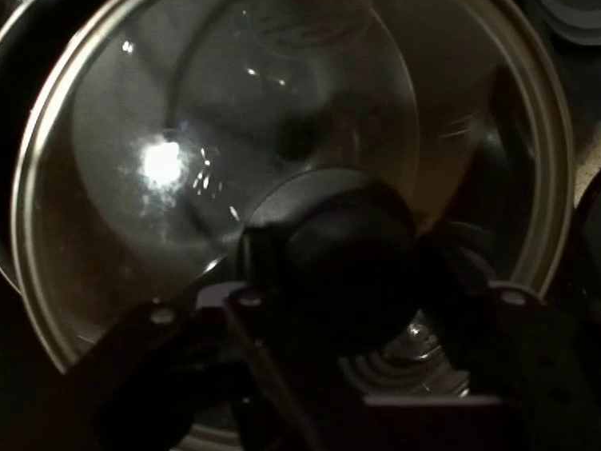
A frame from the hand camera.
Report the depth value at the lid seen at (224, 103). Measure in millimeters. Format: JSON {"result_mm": 190}
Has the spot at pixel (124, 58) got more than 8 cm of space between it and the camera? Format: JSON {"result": true}
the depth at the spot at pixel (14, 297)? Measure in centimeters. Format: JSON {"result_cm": 35.1}
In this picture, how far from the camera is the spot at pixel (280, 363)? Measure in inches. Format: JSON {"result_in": 3.8}
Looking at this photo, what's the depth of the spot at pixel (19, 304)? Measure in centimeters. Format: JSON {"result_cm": 35.4}
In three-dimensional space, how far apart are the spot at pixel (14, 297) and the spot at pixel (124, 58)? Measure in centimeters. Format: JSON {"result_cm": 23.4}
